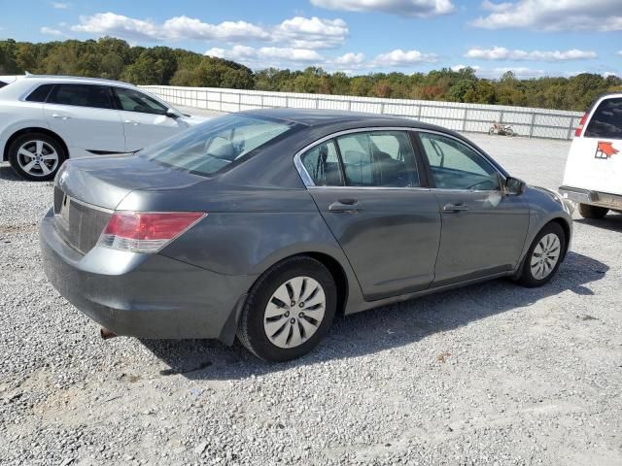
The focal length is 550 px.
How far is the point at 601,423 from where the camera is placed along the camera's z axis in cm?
313

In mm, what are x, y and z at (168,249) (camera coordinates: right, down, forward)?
(-753, 90, 2912)

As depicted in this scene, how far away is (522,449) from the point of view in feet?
9.34

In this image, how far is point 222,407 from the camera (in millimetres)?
3023

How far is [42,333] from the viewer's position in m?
3.68

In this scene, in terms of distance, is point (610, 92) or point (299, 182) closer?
point (299, 182)

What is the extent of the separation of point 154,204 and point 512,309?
3.25 meters

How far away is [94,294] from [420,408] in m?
1.92

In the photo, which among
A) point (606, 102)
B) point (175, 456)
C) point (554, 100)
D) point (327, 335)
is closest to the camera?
point (175, 456)

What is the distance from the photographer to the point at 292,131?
3635 millimetres

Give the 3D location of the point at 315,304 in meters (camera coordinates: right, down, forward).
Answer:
(0.03, 0.46, 3.51)

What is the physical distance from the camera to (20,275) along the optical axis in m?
4.69

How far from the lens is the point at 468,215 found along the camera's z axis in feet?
14.1

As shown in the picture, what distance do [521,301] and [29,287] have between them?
418cm

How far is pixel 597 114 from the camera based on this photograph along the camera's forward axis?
25.9ft

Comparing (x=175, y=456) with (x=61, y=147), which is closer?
(x=175, y=456)

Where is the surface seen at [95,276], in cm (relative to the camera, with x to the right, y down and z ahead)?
(-115, 23, 294)

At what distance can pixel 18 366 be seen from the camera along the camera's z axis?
3.27m

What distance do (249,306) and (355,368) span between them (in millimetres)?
839

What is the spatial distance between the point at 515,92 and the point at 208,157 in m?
60.9

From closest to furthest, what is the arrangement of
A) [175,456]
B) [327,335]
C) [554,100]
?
1. [175,456]
2. [327,335]
3. [554,100]

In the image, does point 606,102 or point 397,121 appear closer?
point 397,121

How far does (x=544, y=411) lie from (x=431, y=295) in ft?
5.91
